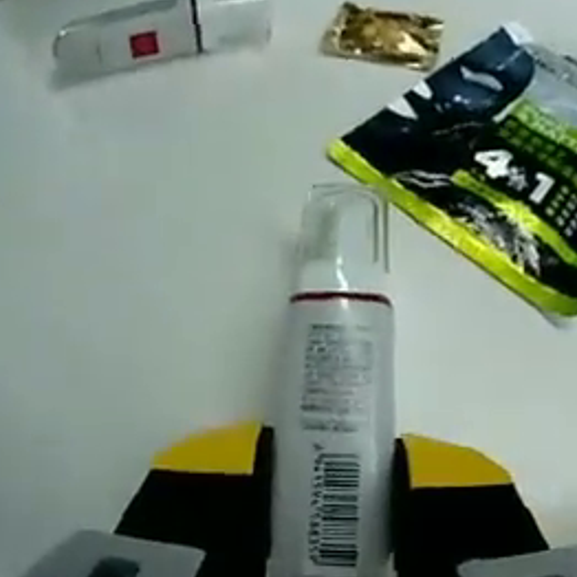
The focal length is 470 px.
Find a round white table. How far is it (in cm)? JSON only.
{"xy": [49, 289], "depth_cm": 14.9}
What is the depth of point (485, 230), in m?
0.168
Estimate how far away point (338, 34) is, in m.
0.250
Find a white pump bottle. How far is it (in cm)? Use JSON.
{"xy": [331, 399], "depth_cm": 10.2}
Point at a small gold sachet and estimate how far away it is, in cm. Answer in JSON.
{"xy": [384, 31], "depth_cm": 25.4}
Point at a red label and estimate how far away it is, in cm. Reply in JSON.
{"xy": [146, 40], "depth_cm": 22.2}
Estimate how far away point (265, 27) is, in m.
0.244
